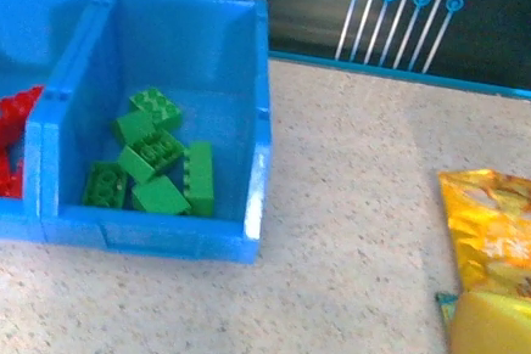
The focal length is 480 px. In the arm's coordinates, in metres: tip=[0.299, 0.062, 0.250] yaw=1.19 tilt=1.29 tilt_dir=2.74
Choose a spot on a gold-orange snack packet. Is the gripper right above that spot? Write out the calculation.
Gold-orange snack packet: pixel (523, 234)
Where the gripper would land: below the picture
Error right in the picture ≈ 0.267 m
Error up in the picture ≈ 0.186 m
Picture right, in the arm's axes = (cos(yaw), sin(yaw)) = (cos(1.19), sin(1.19)) = (0.372, 0.928)
Picture up, in the arm's axes = (-sin(yaw), cos(yaw)) = (-0.928, 0.372)
Move = error right * picture right + error up * picture up = 0.267 * (0.372, 0.928) + 0.186 * (-0.928, 0.372) = (-0.073, 0.317) m
New position = tip + move = (0.299, 0.062) + (-0.073, 0.317) = (0.226, 0.379) m
Length of the move = sqrt((-0.073)^2 + 0.317^2) = 0.325 m
Lined up (within 0.02 m)? 0.325 >= 0.02, so no
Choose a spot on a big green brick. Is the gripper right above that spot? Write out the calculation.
Big green brick: pixel (151, 101)
Where the gripper would land: below the picture
Error right in the picture ≈ -0.042 m
Error up in the picture ≈ 0.327 m
Picture right, in the arm's axes = (cos(yaw), sin(yaw)) = (cos(1.19), sin(1.19)) = (0.372, 0.928)
Picture up, in the arm's axes = (-sin(yaw), cos(yaw)) = (-0.928, 0.372)
Move = error right * picture right + error up * picture up = -0.042 * (0.372, 0.928) + 0.327 * (-0.928, 0.372) = (-0.319, 0.083) m
New position = tip + move = (0.299, 0.062) + (-0.319, 0.083) = (-0.020, 0.145) m
Length of the move = sqrt((-0.319)^2 + 0.083^2) = 0.330 m
Lined up (within 0.02 m)? 0.330 >= 0.02, so no
